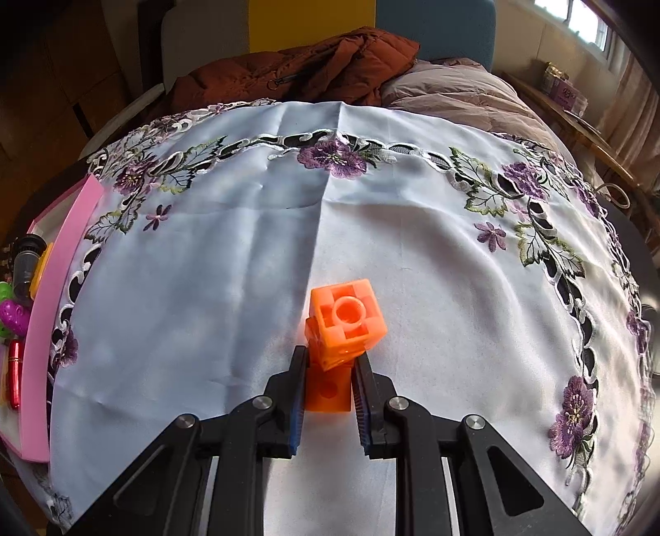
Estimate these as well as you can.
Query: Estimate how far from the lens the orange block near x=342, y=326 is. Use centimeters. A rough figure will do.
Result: 8 cm.
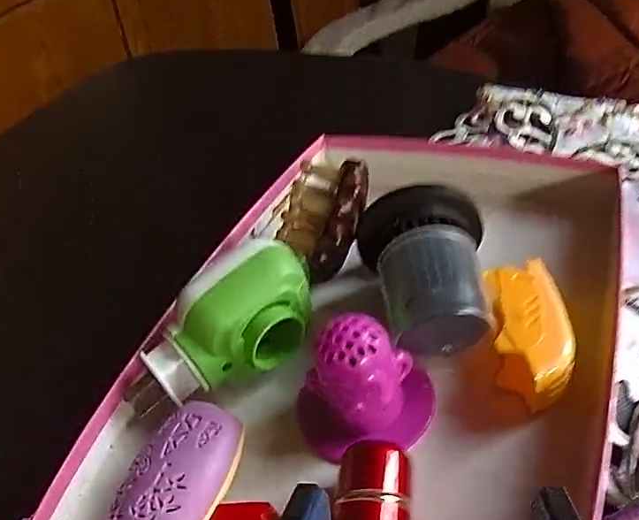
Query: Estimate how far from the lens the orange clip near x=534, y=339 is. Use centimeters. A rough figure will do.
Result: 19 cm.
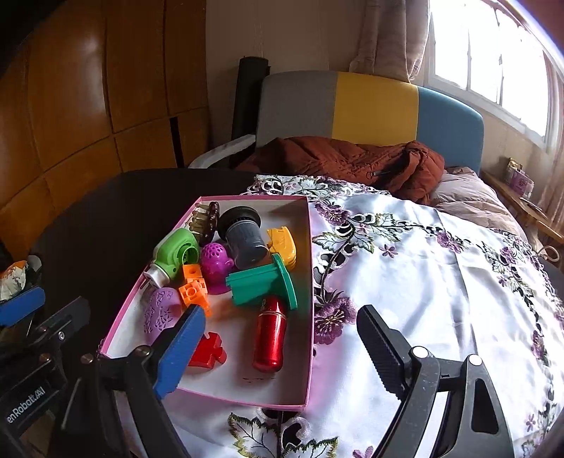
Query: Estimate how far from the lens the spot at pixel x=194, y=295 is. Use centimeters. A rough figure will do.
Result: 18 cm.
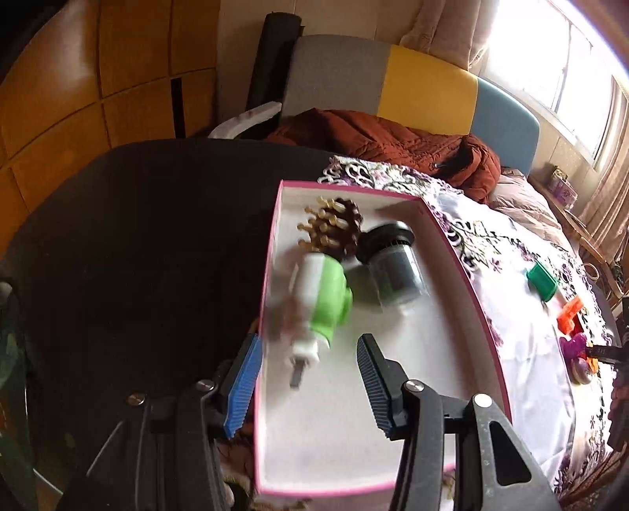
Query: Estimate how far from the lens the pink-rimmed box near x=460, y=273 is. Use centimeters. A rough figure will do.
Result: 21 cm.
